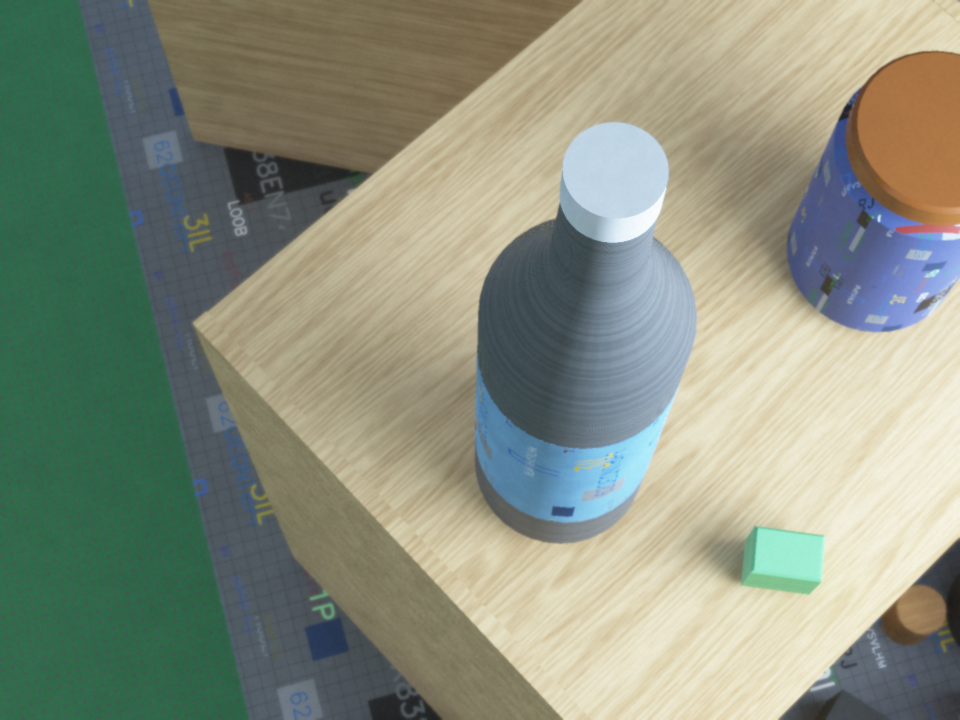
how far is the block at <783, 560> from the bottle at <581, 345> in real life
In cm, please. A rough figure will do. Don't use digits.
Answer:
twenty-two centimetres
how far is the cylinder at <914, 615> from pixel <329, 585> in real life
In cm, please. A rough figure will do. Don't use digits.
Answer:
forty-one centimetres
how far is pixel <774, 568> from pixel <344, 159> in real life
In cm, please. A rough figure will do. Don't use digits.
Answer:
seventy centimetres
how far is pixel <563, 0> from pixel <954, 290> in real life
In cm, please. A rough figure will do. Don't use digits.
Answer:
thirty-six centimetres
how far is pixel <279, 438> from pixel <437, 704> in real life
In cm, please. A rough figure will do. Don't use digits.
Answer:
thirty-nine centimetres
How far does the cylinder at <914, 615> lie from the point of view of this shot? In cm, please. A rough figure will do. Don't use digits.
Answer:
one hundred eighteen centimetres
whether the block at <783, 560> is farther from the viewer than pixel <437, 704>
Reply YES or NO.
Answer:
NO
